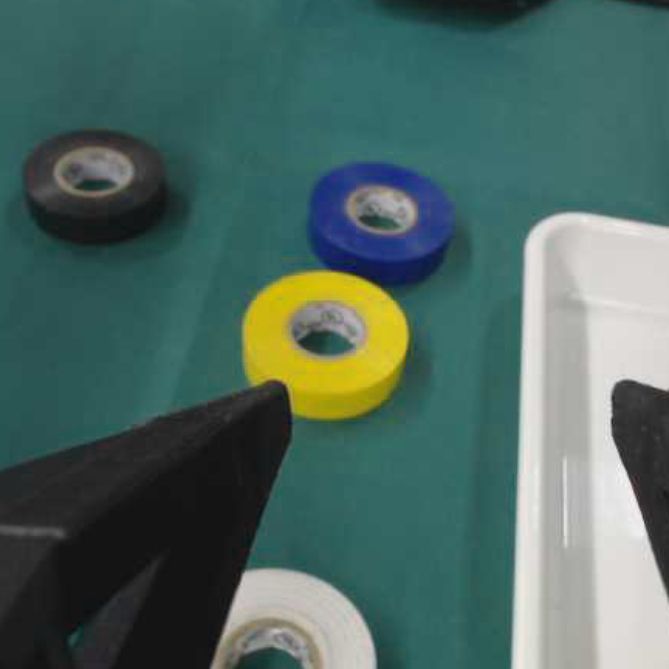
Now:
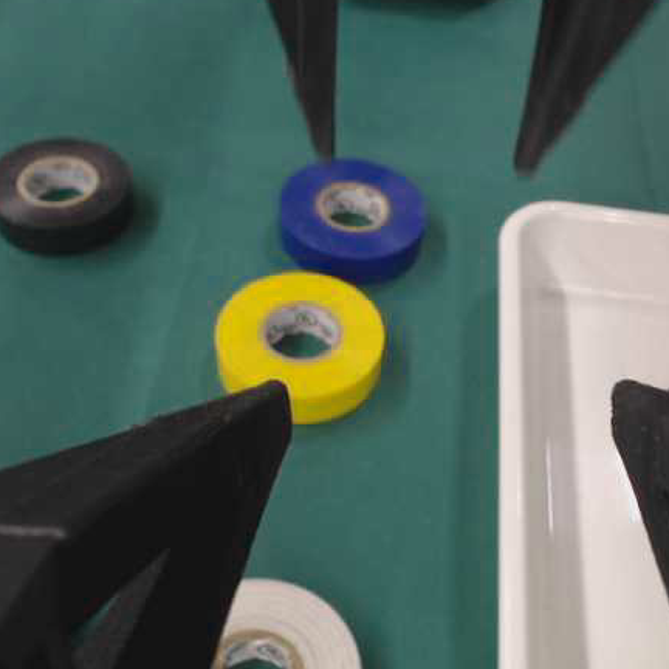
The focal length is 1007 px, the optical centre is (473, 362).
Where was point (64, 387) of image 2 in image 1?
[92, 373]
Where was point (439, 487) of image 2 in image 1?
[456, 488]
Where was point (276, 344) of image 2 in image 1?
[301, 341]
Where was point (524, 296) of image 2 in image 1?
[547, 305]
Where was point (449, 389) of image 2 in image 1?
[470, 393]
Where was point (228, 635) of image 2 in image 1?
[245, 624]
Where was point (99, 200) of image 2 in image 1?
[133, 192]
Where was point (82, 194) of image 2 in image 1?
[117, 185]
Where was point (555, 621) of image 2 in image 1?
[566, 625]
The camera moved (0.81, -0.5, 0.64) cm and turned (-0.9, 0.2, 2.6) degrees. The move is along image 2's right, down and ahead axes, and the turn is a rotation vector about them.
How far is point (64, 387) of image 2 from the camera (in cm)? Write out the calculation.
Same point in image 1: (92, 373)
Lens distortion: small
Without the rotation = (92, 373) rotated by (0.9, -0.2, -2.6) degrees = (89, 375)
Parallax in x = 89 - 64 = 25 px
Pixels from centre = 89 - 473 = -384 px
Depth = (focal length * move right - pixels from centre * move ahead) / parallax = (1007 * 0.81 - (-384) * 0.64) / 25 = (815.67 - (-245.76)) / 25 = 1061.43 / 25 = 42.5 cm
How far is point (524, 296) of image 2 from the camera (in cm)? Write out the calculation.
Same point in image 1: (547, 305)
Lens distortion: small
Without the rotation = (547, 305) rotated by (0.9, -0.2, -2.6) degrees = (541, 286)
Parallax in x = 541 - 524 = 17 px
Pixels from centre = 541 - 473 = 68 px
Depth = (focal length * move right - pixels from centre * move ahead) / parallax = (1007 * 0.81 - 68 * 0.64) / 17 = (815.67 - 43.52) / 17 = 772.15 / 17 = 45.4 cm
